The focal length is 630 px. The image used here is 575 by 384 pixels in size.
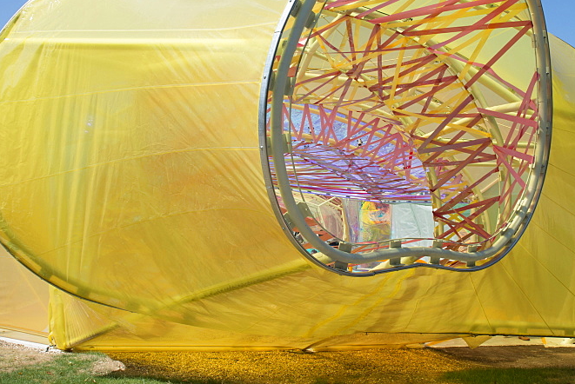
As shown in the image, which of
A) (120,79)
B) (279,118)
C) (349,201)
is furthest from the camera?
(349,201)

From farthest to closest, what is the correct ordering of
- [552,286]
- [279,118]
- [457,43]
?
1. [457,43]
2. [552,286]
3. [279,118]

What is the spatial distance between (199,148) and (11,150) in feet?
6.44

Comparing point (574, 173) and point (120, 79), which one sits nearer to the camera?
point (120, 79)

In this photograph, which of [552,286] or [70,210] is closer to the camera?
[70,210]

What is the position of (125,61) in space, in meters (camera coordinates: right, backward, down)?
(-1.34, -5.27, -1.09)

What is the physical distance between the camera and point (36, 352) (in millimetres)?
7579

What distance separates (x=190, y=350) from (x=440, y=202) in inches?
183

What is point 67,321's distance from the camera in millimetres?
7243

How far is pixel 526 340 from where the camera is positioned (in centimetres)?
882

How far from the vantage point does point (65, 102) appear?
544 centimetres

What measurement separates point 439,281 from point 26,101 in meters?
4.09

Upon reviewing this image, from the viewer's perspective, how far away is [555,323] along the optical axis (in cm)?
669

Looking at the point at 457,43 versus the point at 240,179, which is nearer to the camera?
the point at 240,179

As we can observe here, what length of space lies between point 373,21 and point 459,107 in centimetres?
148

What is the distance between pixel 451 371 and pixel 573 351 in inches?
89.8

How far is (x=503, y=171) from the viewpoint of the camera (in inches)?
319

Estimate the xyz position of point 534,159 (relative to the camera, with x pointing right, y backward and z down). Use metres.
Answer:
(2.32, -5.75, -0.31)

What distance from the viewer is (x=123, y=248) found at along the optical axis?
515 centimetres

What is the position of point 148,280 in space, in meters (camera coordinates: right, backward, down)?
(-1.12, -5.18, 0.71)

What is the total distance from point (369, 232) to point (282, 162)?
11575 mm

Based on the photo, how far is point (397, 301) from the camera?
5.81 meters

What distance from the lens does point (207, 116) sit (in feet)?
15.7
